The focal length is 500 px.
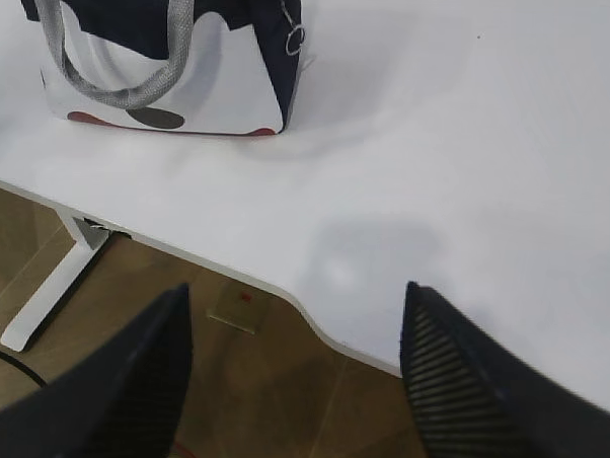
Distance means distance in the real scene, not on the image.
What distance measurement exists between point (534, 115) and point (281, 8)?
280mm

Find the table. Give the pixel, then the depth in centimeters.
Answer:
(461, 143), 48.9 centimeters

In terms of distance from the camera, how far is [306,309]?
386 mm

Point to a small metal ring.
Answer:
[294,40]

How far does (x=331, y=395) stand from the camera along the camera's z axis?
1.141m

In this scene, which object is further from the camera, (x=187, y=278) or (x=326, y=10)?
(x=187, y=278)

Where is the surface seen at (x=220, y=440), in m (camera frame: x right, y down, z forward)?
(-0.182, 0.453, 1.087)

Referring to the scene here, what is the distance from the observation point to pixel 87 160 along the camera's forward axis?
461 millimetres

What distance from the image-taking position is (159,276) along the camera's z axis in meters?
1.307

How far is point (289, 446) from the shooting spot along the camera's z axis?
1.083 metres

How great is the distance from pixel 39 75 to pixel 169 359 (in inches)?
20.78

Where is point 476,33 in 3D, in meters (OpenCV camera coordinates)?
(0.205, -0.233, 0.592)

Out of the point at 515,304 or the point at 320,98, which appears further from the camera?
the point at 320,98

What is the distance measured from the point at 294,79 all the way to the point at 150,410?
0.454m

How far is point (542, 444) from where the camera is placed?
0.063 m

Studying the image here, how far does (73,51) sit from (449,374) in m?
0.397

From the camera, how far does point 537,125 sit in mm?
505

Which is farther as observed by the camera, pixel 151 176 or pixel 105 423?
pixel 151 176

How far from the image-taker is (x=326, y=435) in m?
1.095

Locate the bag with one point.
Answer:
(177, 67)
